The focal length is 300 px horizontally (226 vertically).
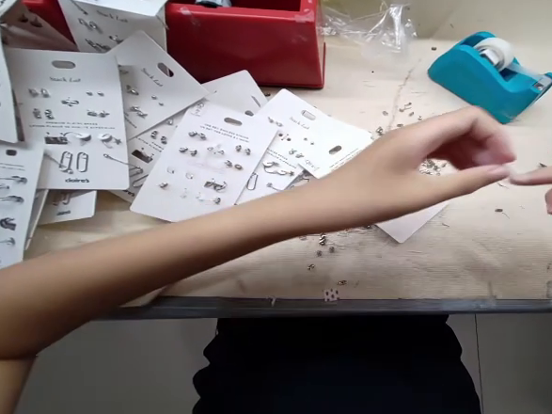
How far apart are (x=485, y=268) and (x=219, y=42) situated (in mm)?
352

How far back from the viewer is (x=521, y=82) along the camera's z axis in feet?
0.697

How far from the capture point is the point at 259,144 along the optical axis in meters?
0.260

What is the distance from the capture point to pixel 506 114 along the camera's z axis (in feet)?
0.786

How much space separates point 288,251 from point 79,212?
0.547 ft

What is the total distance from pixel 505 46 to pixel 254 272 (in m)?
0.350

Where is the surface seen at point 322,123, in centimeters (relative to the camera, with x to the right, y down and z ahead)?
(4.1, -10.1, 26.0)

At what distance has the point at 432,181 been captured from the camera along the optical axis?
138 millimetres

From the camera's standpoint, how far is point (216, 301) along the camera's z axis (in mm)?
284

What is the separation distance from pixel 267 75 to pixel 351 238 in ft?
0.753

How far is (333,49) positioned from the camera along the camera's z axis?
29.6 cm

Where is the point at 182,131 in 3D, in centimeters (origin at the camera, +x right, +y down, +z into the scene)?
(-7.2, -8.2, 26.3)

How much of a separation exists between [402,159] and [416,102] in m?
0.197

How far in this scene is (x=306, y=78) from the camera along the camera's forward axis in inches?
11.19

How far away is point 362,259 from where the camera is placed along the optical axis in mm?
265

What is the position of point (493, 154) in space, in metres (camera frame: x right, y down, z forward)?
(0.118, -0.038, 0.136)

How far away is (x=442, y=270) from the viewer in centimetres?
24.8

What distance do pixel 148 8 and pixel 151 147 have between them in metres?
0.128
